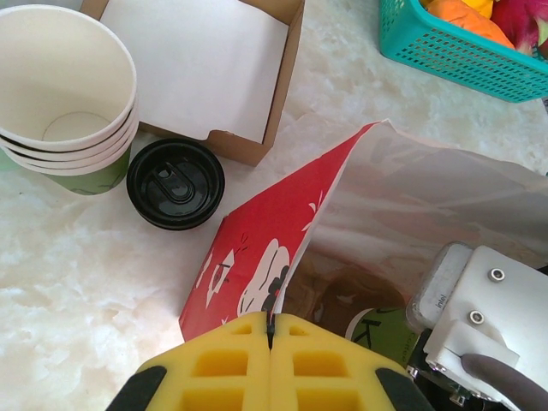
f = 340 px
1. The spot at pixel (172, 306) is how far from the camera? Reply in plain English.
323 millimetres, roughly.
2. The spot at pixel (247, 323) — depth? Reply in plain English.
Approximately 84 millimetres.
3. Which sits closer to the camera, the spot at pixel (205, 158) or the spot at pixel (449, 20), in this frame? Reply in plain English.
The spot at pixel (205, 158) is closer to the camera.
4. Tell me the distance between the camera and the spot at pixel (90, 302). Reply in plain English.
It's 302 millimetres away.
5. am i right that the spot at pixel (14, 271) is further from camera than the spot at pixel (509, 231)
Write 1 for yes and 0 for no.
1
